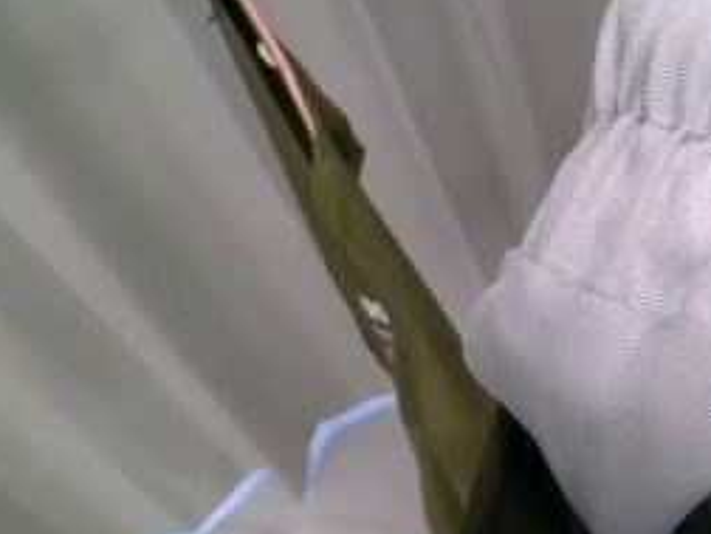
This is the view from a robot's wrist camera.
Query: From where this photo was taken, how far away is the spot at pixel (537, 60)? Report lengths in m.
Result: 1.38 meters
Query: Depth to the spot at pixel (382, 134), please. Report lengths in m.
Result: 1.31 meters
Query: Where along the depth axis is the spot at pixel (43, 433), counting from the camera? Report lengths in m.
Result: 1.38 meters
